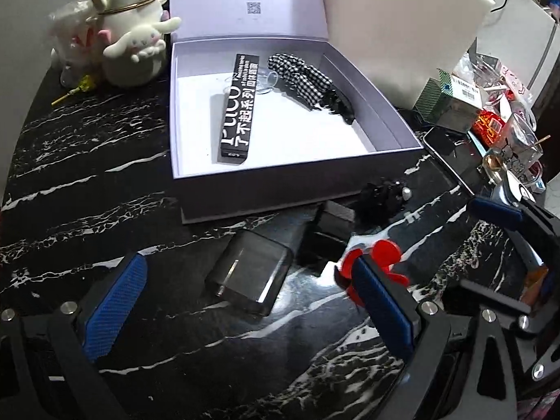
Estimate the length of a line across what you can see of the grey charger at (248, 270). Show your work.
Actual span ≈ 4.3 cm
Edges: (219, 256), (281, 287)
Span in the image = √((281 − 219)² + (287 − 256)²) = 69 px
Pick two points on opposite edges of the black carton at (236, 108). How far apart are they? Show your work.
Actual span ≈ 2.7 cm
Edges: (225, 107), (253, 111)
Span in the image = √((253 − 225)² + (111 − 107)²) = 28 px
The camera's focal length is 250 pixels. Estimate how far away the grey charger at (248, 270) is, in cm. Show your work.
Depth = focal length × actual span / span in the image = 250 × 4.3 / 69 = 15.6 cm
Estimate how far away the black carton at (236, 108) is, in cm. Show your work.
Depth = focal length × actual span / span in the image = 250 × 2.7 / 28 = 24.1 cm
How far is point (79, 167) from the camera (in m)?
0.223
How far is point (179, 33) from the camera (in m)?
0.272
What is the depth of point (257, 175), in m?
0.169
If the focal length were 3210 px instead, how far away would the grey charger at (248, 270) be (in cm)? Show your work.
Depth = focal length × actual span / span in the image = 3210 × 4.3 / 69 = 200.0 cm
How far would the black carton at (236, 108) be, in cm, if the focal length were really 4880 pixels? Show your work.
Depth = focal length × actual span / span in the image = 4880 × 2.7 / 28 = 470.6 cm
